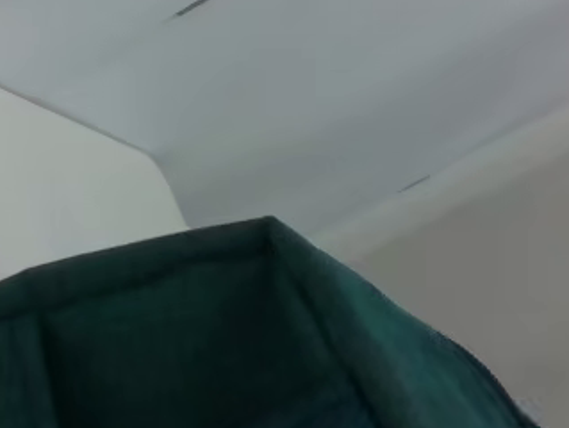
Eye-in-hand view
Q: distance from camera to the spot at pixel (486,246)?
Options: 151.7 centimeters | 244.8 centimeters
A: 151.7 centimeters
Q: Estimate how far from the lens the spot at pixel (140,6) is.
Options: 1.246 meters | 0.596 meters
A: 0.596 meters
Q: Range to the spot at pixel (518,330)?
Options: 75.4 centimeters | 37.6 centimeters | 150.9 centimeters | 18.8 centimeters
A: 150.9 centimeters
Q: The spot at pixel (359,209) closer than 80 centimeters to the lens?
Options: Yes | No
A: No
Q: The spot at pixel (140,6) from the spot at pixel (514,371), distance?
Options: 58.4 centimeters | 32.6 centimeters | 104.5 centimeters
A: 104.5 centimeters
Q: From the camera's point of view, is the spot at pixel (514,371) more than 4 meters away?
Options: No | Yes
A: No
